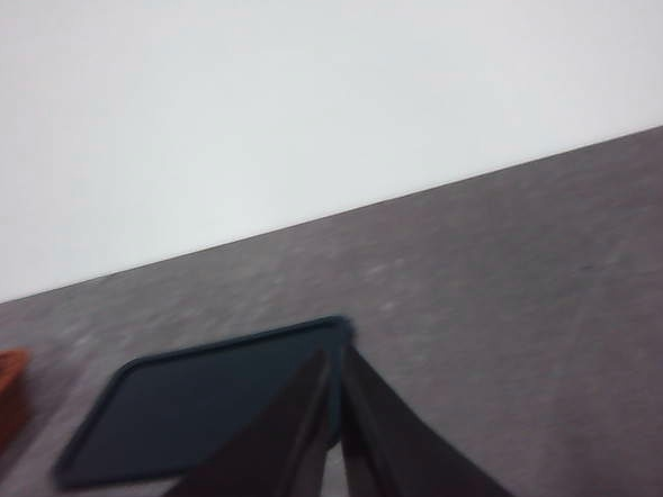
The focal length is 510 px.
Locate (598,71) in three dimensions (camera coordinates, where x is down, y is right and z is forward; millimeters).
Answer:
(-229, 343, 654)

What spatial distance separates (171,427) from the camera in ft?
1.471

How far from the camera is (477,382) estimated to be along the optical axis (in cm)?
38.6

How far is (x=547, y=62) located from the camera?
2.149 feet

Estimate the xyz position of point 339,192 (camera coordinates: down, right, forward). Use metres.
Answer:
(-0.084, 0.012, 0.761)

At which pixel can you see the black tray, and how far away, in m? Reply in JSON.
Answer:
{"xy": [187, 406], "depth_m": 0.468}

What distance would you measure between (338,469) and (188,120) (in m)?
0.551

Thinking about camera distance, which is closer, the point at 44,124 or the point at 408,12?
the point at 408,12

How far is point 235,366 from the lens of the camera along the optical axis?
501 millimetres

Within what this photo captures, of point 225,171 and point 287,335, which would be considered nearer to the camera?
point 287,335

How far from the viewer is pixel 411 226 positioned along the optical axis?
2.142 feet

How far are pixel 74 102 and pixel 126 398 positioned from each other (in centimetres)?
46.1

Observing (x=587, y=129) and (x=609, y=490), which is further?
(x=587, y=129)

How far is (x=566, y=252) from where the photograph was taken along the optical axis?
1.629ft

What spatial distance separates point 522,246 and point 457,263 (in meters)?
0.068

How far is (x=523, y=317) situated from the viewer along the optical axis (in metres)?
0.434

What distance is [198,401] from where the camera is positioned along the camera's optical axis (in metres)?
0.469

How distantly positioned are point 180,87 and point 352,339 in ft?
1.495
